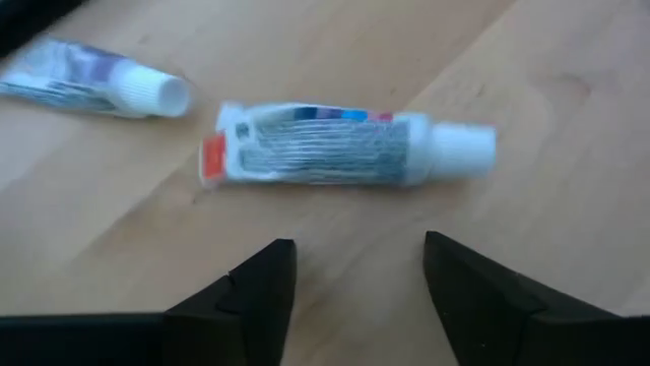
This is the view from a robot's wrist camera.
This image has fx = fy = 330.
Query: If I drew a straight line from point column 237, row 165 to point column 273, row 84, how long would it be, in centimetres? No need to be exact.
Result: 4 cm
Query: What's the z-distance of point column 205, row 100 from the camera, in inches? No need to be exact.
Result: 5 in
